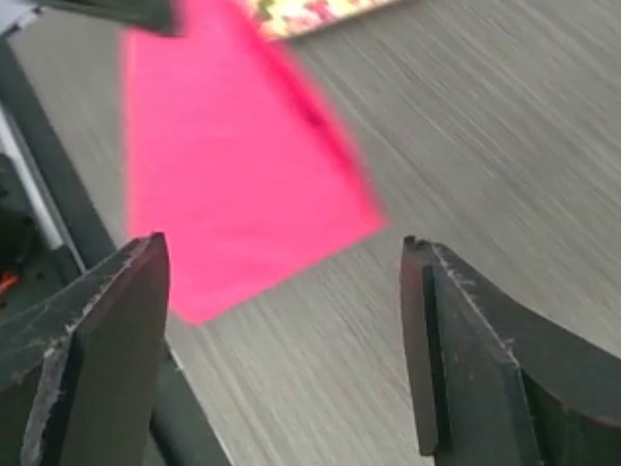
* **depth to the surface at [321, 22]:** 64.2 cm.
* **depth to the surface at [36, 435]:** 7.7 cm.
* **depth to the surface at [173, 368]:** 58.4 cm.
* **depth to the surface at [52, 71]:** 74.1 cm.
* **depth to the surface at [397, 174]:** 57.3 cm.
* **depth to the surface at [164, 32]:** 23.4 cm.
